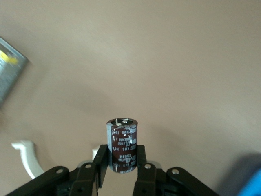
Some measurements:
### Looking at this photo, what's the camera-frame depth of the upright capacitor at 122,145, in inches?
5.6 in

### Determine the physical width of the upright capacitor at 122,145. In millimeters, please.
28 mm

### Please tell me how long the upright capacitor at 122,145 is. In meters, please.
0.052 m

